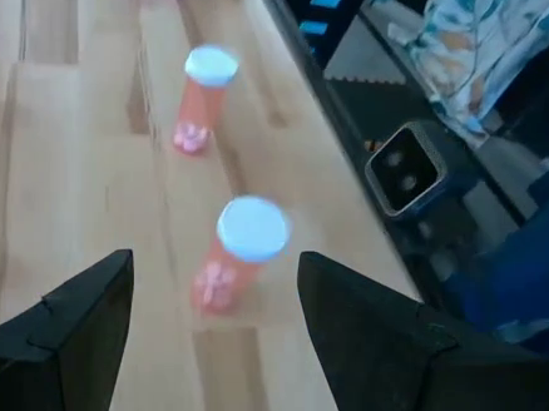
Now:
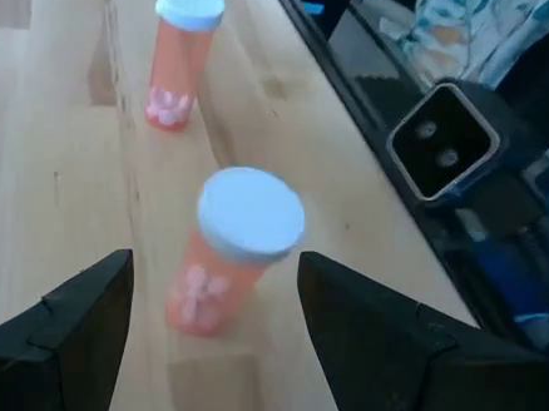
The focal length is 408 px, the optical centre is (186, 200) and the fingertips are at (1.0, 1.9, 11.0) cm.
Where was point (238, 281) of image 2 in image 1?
[243, 273]
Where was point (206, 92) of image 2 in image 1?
[220, 125]
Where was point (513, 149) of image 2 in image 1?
[454, 179]
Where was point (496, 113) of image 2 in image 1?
[446, 149]
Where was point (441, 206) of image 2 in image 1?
[403, 220]
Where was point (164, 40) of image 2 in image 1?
[191, 91]
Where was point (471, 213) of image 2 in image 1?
[426, 226]
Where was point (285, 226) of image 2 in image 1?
[274, 235]
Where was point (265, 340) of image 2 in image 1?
[262, 316]
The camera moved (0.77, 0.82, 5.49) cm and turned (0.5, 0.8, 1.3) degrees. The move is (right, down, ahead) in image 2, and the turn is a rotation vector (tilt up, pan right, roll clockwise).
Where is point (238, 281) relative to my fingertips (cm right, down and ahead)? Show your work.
Match in image 1: (243, 273)
Lens distortion: small
Corrected for the turn = (243, 273) rotated by (-0.5, -0.8, -1.3) degrees = (239, 275)
Shift in y = 275 − 281 = -6 px, too small to triangulate
Estimated depth ≈ 11.1 cm
Right of the camera = (x − centre x) × depth / focal length = (238 − 186) × 11.1 / 408 = 1.4 cm
Down from the camera = (y − centre y) × depth / focal length = (281 − 200) × 11.1 / 408 = 2.2 cm
Offset = (right, down, depth) − fingertips = (1.4, 2.2, 11.1) − (1.0, 1.9, 11.0) = (0.4, 0.3, 0.1) cm
Would closing now pinch that exact spot? yes
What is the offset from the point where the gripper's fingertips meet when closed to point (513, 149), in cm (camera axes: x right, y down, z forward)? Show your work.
Match in image 1: (454, 179)
Lens distortion: small
Corrected for the turn = (454, 179) rotated by (-0.5, -0.8, -1.3) degrees = (445, 177)
Shift in x = 445 − 513 = -68 px
Pixels from centre = 445 − 186 = 259 px
Depth = (focal length × move right − pixels from centre × move ahead) / shift = (408 × 0.77 − 259 × 5.49) / (-68) = (314.16 − 1421.91) / (-68) = -1107.75 / (-68) = 16.3 cm
Right of the camera ≈ 13.3 cm
Down from the camera ≈ -2.0 cm
Offset = (right, down, depth) − fingertips = (13.3, -2.0, 16.3) − (1.0, 1.9, 11.0) = (12.3, -3.9, 5.3) cm
Would closing now pinch that exact spot? no
